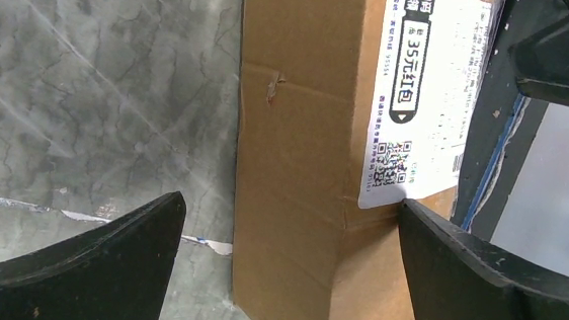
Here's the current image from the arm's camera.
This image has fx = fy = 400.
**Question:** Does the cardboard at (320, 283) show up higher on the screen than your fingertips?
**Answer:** No.

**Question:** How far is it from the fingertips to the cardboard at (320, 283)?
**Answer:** Distance from the claw tips to the cardboard at (320, 283) is estimated at 0.030 m.

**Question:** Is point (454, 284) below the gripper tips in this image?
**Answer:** Yes.

